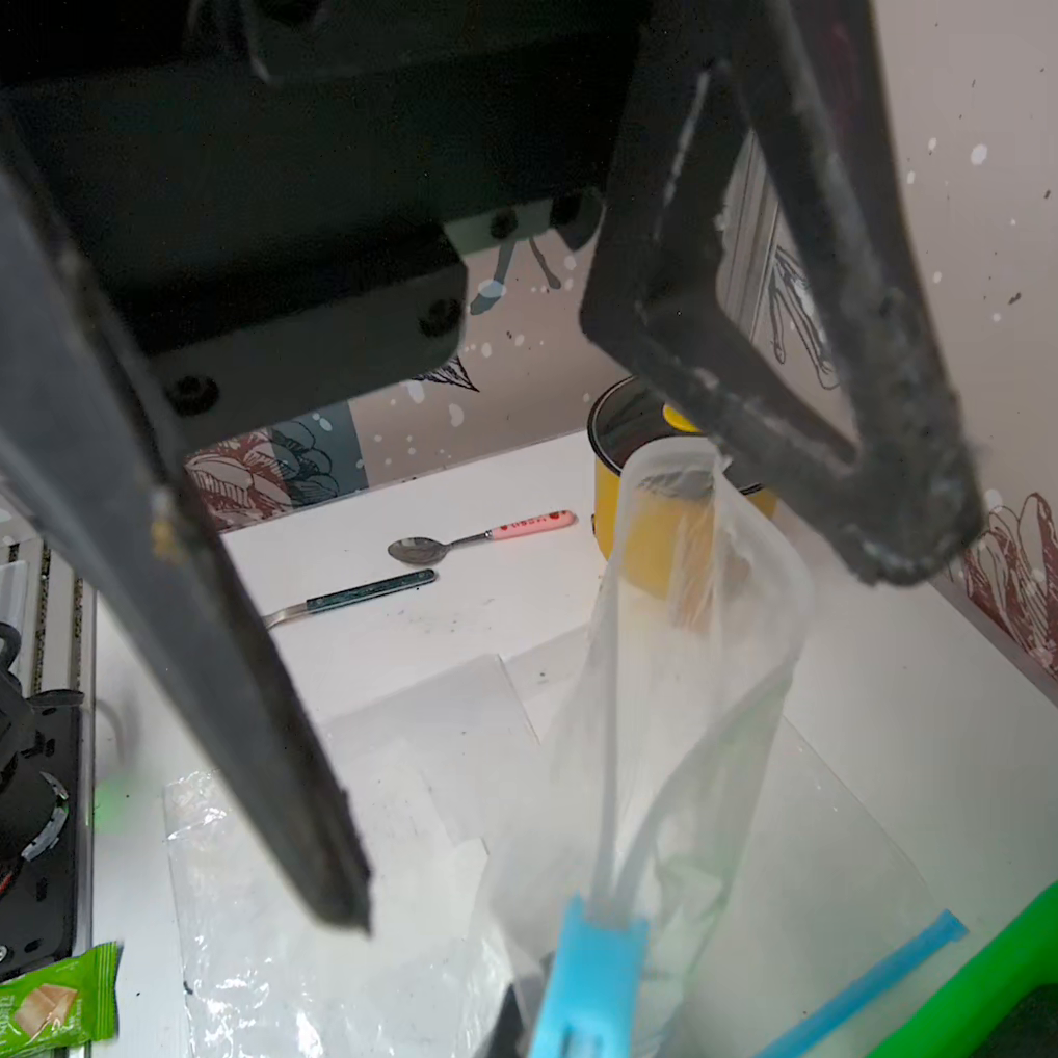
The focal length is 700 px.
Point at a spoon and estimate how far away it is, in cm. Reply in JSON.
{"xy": [420, 552], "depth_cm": 66.6}
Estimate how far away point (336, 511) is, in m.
0.71
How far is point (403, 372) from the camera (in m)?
0.12
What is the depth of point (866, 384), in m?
0.08
